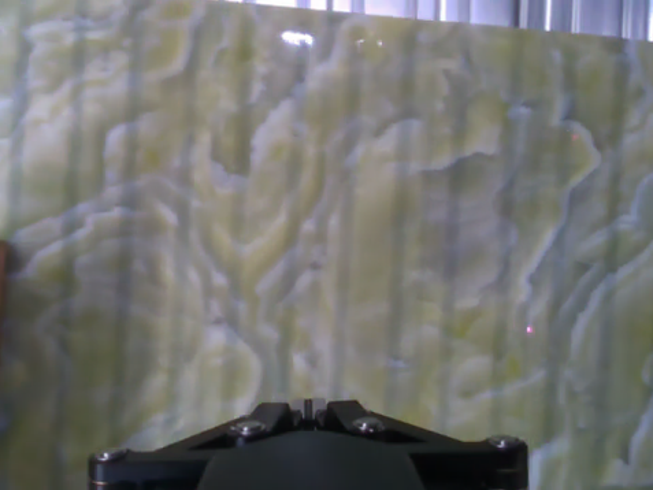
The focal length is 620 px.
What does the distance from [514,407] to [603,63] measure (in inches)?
10.43

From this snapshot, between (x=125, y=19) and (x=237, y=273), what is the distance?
0.199 meters

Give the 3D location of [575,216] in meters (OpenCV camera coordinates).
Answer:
(0.186, -0.021, 0.465)

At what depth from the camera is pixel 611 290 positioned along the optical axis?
1.536ft

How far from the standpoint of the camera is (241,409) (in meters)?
0.454

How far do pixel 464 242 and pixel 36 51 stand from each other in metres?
0.340

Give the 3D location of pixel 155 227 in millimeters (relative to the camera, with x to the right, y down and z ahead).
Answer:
(-124, -12, 448)

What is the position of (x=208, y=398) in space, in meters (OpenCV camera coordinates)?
(-0.086, 0.112, 0.453)

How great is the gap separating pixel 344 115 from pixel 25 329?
27.7 centimetres

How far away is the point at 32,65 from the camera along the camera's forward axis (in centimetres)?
44.1

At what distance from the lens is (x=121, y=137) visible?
1.460 ft

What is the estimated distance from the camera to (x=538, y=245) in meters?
0.464

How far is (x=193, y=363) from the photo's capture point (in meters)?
0.451

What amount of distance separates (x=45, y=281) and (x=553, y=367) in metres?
0.378

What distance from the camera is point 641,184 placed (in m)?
0.468

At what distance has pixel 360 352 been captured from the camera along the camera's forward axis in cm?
45.8

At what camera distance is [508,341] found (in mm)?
464

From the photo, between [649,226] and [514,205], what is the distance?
0.104 meters
